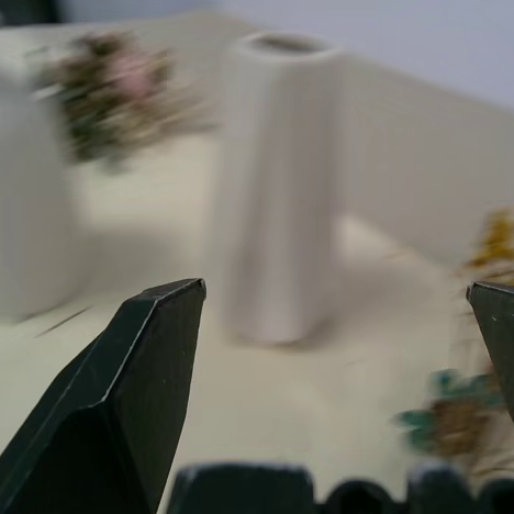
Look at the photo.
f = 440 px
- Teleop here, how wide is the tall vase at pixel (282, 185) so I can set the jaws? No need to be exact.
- ~6 centimetres
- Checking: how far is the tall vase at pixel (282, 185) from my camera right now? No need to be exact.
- ~19 centimetres
